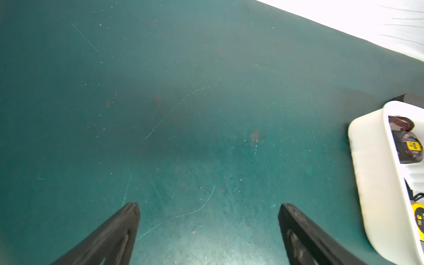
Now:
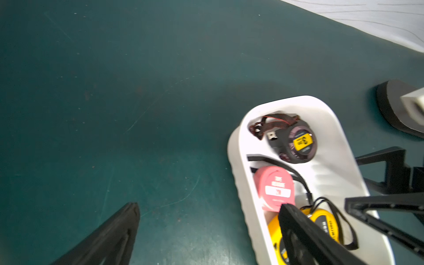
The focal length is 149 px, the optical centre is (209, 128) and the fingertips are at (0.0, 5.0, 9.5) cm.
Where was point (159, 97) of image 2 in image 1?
[176, 106]
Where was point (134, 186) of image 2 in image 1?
[150, 194]
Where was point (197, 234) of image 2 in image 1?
[211, 247]
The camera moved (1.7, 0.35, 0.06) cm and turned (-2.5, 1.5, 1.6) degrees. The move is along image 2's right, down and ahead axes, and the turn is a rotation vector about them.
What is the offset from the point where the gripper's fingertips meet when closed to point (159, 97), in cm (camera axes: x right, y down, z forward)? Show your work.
Match in image 1: (176, 106)
Lens distortion: small
Without the rotation = (176, 106) rotated by (2.5, -1.5, -1.6) degrees = (171, 100)
Disparity in x = 171 - 159 = 12 px
Pixels from centre = 171 - 209 = -38 px
Depth = (focal length * move right - pixels from centre * move ahead) / disparity = (149 * 1.7 - (-38) * 0.06) / 12 = (253.3 - (-2.28)) / 12 = 255.58 / 12 = 21.3 cm
Right of the camera ≈ -7.3 cm
Down from the camera ≈ -4.1 cm
Offset = (right, down, depth) - fingertips = (-7.3, -4.1, 21.3) - (0.0, 5.0, 9.5) = (-7.3, -9.1, 11.8) cm
Would closing now pinch that exact spot? no
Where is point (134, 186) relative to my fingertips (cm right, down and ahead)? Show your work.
Match in image 1: (150, 194)
Lens distortion: small
Without the rotation = (150, 194) rotated by (2.5, -1.5, -1.6) degrees = (148, 189)
Disparity in x = 148 - 134 = 14 px
Pixels from centre = 148 - 209 = -61 px
Depth = (focal length * move right - pixels from centre * move ahead) / disparity = (149 * 1.7 - (-61) * 0.06) / 14 = (253.3 - (-3.66)) / 14 = 256.96 / 14 = 18.4 cm
Right of the camera ≈ -9.4 cm
Down from the camera ≈ 6.7 cm
Offset = (right, down, depth) - fingertips = (-9.4, 6.7, 18.4) - (0.0, 5.0, 9.5) = (-9.4, 1.7, 8.9) cm
Would closing now pinch that exact spot? no
